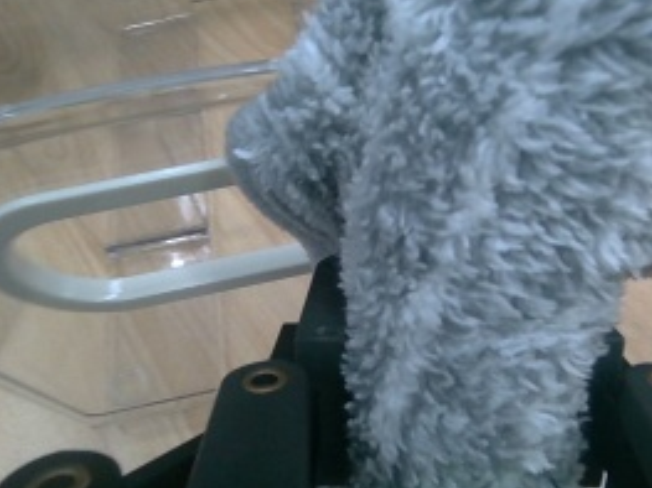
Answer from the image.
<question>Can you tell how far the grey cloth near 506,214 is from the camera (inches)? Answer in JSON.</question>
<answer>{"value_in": 2.4}</answer>
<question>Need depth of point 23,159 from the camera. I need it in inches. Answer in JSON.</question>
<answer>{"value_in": 11.2}</answer>
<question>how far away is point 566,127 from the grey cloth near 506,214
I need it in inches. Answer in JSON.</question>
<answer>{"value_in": 0.5}</answer>
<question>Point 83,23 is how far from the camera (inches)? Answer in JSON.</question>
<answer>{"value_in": 13.6}</answer>
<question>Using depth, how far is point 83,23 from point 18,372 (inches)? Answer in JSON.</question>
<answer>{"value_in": 8.6}</answer>
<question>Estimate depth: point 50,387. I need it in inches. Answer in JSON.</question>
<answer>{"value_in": 8.8}</answer>
